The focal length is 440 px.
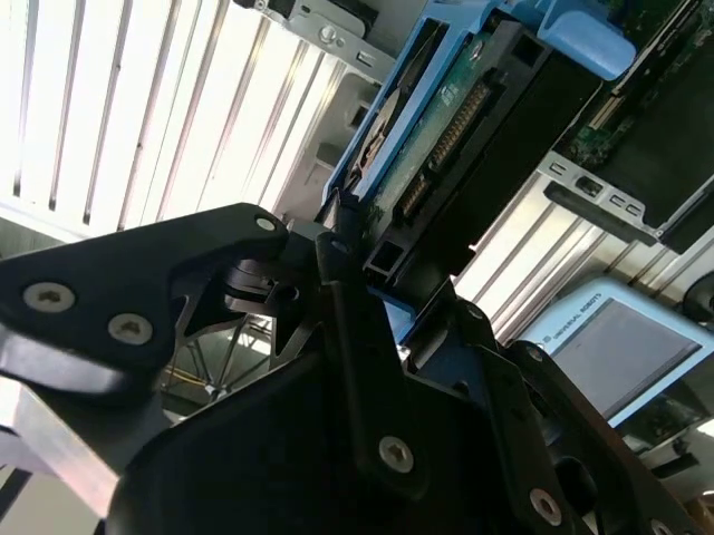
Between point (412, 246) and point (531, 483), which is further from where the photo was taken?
point (412, 246)

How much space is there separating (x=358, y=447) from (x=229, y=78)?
44.9cm

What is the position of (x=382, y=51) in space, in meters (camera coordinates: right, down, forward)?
(0.016, -0.129, 0.266)

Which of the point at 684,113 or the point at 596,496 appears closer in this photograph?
the point at 596,496

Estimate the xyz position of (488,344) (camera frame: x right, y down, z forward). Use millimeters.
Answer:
(34, 21, 114)

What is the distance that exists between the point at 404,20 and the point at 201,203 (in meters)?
0.331

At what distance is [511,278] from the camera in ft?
1.831

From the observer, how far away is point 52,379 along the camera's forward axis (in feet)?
0.205

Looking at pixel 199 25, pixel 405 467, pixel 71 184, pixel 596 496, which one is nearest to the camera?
pixel 405 467

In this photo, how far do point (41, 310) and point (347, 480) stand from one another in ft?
0.165

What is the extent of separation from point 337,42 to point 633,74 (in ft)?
0.810

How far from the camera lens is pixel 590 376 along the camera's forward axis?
1.976 ft

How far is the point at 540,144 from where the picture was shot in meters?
0.109

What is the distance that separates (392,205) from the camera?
0.128m

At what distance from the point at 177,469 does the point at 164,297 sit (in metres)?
0.031

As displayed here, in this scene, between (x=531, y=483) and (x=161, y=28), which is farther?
(x=161, y=28)

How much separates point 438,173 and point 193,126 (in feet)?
1.367

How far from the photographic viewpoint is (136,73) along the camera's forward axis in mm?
437

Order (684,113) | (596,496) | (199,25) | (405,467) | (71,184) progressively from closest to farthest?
(405,467), (596,496), (684,113), (199,25), (71,184)

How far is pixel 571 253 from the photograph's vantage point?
0.537m

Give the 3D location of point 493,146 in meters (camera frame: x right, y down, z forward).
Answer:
(0.035, -0.030, 0.110)

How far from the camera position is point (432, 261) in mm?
127

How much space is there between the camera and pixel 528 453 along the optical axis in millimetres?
78
